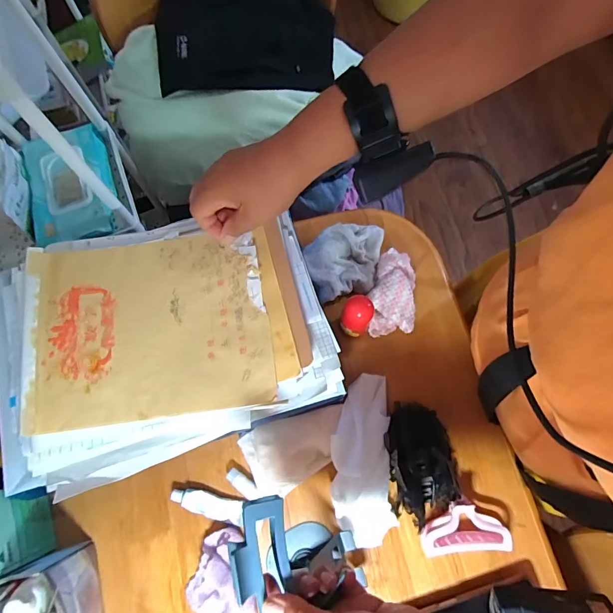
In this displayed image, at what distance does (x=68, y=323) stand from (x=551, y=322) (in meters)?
0.436

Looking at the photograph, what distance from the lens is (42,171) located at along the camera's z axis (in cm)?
53.4

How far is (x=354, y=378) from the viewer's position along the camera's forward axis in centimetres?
50.5

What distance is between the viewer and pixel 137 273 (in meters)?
0.425

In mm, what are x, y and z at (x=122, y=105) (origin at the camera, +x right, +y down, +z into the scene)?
(-296, -324, 628)

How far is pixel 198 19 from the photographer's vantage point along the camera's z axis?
61.1 centimetres

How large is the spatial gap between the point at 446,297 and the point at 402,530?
300mm

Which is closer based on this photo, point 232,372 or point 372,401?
point 232,372

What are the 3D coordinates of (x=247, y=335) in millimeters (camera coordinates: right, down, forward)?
(-61, 31, 409)

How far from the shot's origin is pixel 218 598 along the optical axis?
1.383 ft

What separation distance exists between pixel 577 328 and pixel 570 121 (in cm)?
151.2

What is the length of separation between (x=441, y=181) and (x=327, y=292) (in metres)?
0.993

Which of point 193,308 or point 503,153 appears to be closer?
point 193,308

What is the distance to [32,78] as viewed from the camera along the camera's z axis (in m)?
0.568

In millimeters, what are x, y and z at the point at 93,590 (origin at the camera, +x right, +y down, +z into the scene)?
(-232, 309, 425)

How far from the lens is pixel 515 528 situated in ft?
1.495

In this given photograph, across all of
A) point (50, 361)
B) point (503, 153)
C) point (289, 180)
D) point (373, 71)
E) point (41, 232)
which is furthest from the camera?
point (503, 153)

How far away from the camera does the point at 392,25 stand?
4.756 feet

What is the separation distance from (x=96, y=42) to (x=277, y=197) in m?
0.860

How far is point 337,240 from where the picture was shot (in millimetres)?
523

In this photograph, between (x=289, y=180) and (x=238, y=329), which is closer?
(x=289, y=180)

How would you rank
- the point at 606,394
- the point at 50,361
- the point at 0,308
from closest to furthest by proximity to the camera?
the point at 606,394, the point at 50,361, the point at 0,308

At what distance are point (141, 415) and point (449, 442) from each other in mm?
352
